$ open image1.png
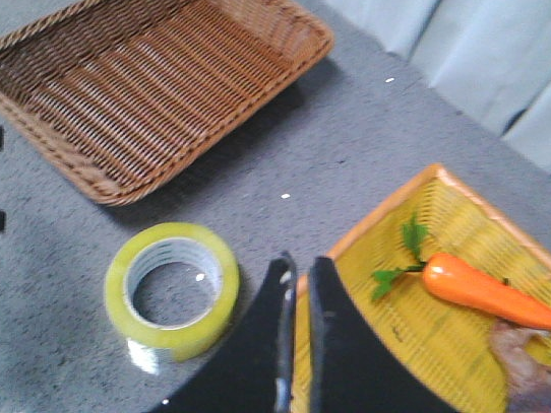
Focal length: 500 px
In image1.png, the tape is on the left.
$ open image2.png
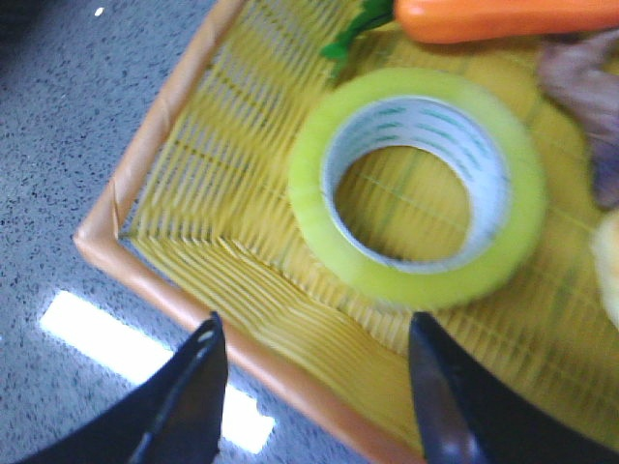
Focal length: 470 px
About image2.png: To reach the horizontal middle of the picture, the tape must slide left.
